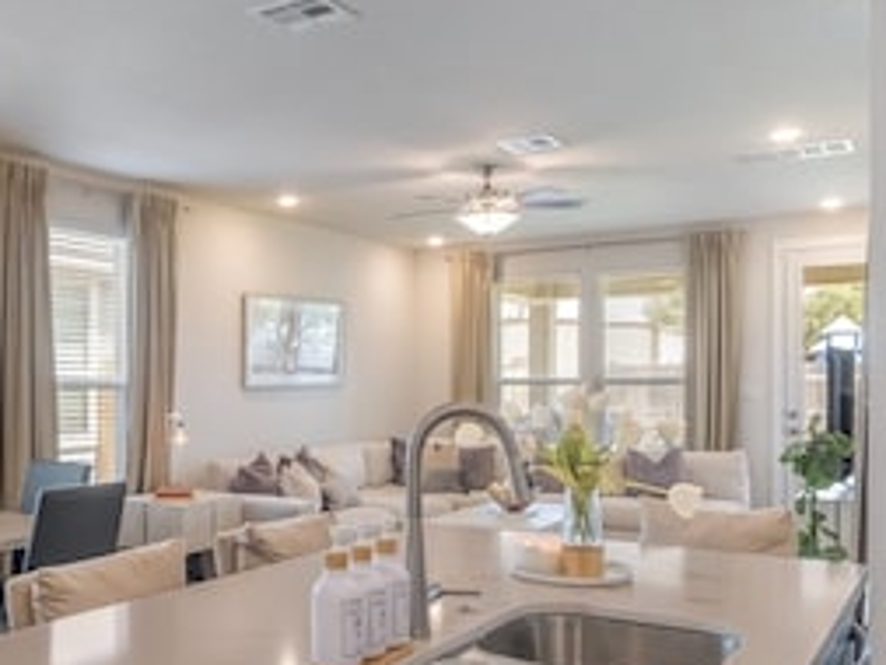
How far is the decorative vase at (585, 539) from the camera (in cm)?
212.2
